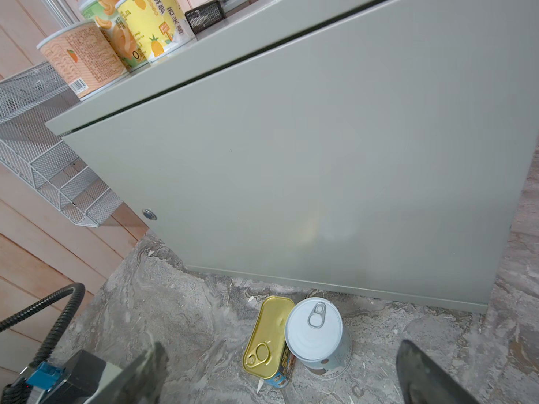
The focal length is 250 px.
[request] Should you shift left or right to be lined up with the yellow can at (158, 25)?
[reply] For the yellow can at (158, 25), it's left.
[request] Should you shift left or right to be lined up with the pink-labelled can at (77, 51)?
[reply] For the pink-labelled can at (77, 51), it's left.
[request] Should you shift left or right to be lined up with the gold tin at (268, 358)?
[reply] For the gold tin at (268, 358), it's left.
[request] Guess how far the yellow can at (158, 25) is from the lens.
[reply] 30.6 centimetres, roughly.
[request] What advance is still needed to bring the fingertips level with the gold tin at (268, 358)?
[reply] Looks like 14.2 centimetres.
[request] Given the gripper's current pointing direction, how far ahead of the fingertips is the pink-labelled can at (77, 51)?
[reply] Approx. 28.6 centimetres.
[request] wrist cam: the yellow can at (158, 25) above or below the jaws' center line, how far
[reply] About 14.8 centimetres up.
